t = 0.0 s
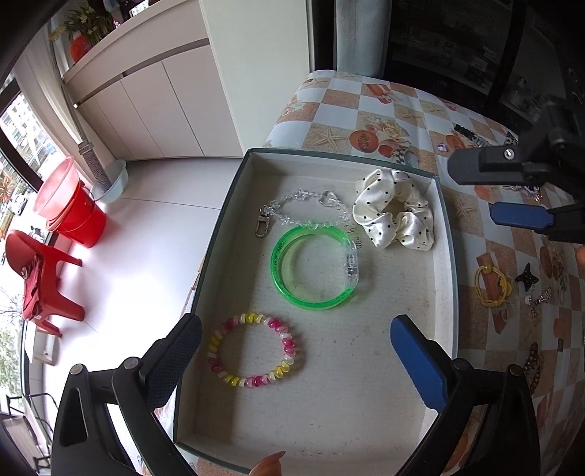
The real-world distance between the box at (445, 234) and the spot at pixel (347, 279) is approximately 10.7cm.
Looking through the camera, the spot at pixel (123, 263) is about 88.2cm away.
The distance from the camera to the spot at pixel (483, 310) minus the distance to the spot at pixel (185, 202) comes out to -80.9cm.
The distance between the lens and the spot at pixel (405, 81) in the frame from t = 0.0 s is 64.3cm.
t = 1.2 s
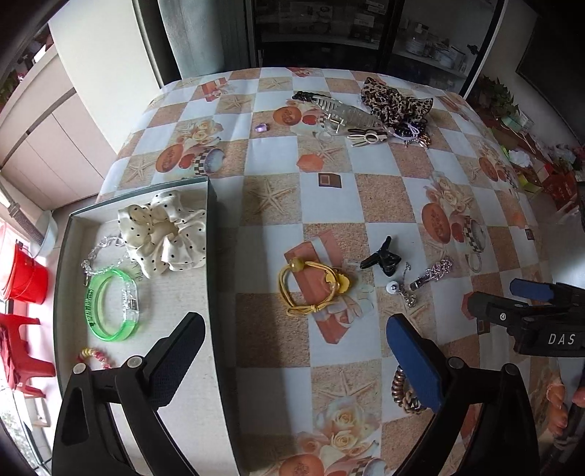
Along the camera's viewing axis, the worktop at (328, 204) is 23.1cm out.
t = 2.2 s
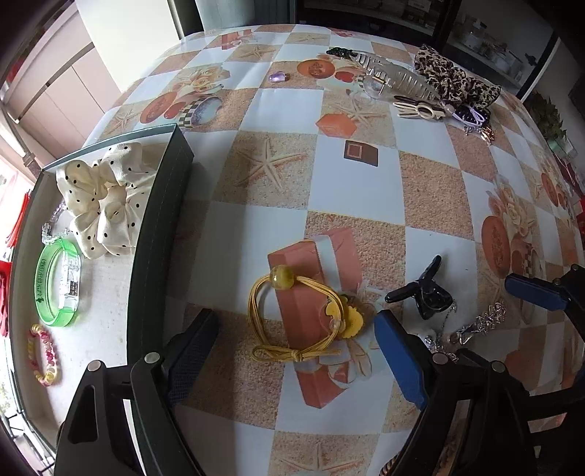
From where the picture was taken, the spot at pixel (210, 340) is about 10.1cm away.
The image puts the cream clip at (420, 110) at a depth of 16.4cm.
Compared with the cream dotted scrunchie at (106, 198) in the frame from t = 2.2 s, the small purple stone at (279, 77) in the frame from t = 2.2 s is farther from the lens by 6.9cm.
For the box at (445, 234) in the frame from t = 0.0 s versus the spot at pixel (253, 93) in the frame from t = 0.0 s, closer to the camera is the box at (445, 234) in the frame from t = 0.0 s.
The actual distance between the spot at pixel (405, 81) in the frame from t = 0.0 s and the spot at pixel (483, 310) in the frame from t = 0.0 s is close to 91.8cm.
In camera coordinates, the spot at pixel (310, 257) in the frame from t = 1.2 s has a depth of 20.9cm.
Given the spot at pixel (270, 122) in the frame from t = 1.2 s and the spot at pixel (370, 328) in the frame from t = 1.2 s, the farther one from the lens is the spot at pixel (270, 122) in the frame from t = 1.2 s.
